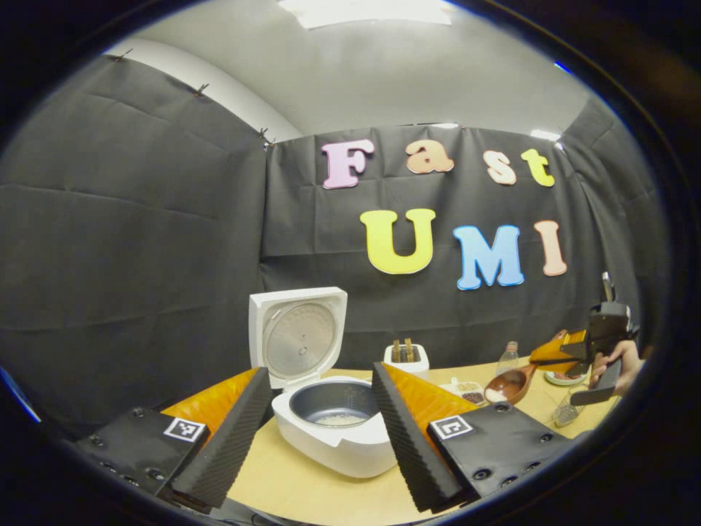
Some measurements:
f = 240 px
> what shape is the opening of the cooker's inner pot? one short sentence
The opening of the inner pot is round.
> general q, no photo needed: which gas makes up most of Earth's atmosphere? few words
Nitrogen gas
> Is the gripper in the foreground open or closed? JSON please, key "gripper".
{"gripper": "open"}
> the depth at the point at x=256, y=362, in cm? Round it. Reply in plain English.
Somewhere near 43 cm.
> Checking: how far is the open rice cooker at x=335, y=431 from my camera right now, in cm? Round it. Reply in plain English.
It's 34 cm away.
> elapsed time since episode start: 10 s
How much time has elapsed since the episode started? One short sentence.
10 s have elapsed since the episode started.
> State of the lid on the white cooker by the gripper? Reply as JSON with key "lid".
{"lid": "open"}
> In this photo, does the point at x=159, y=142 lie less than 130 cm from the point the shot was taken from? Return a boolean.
True
